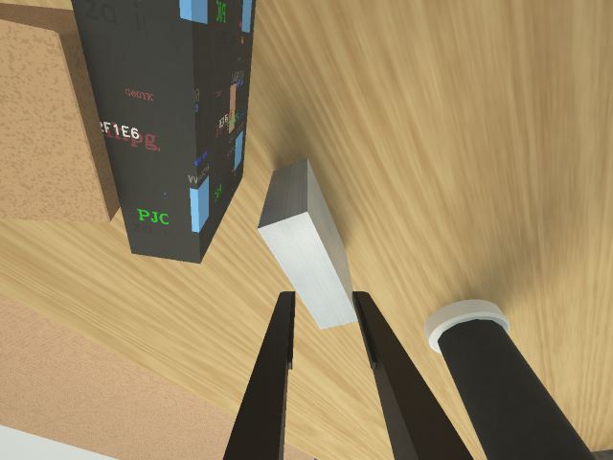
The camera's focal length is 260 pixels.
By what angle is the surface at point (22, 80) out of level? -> 12 degrees
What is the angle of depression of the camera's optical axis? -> 54 degrees
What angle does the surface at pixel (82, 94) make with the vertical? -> 12 degrees
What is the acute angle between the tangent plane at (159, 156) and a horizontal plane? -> 0 degrees
